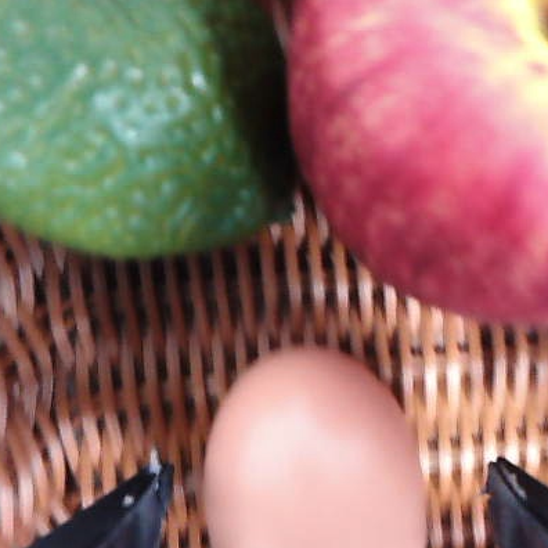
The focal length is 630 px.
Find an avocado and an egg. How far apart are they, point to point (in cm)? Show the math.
Avocado: at (112, 125), depth ≈ 8.6 cm
Egg: at (314, 498), depth ≈ 10.9 cm
Difference in the image plane ≈ 6.3 cm
Depth difference = 10.9 − 8.6 = 2.3 cm
Straight-line distance = √(difference in the image plane² + depth difference²) = √(6.3² + 2.3²) = 6.7 cm
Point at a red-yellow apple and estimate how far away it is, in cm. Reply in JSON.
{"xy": [527, 159], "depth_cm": 6.4}
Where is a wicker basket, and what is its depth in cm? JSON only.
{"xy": [38, 364], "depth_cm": 13.9}
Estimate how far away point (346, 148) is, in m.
0.07
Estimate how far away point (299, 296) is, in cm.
13.9
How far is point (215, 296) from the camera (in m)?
0.14
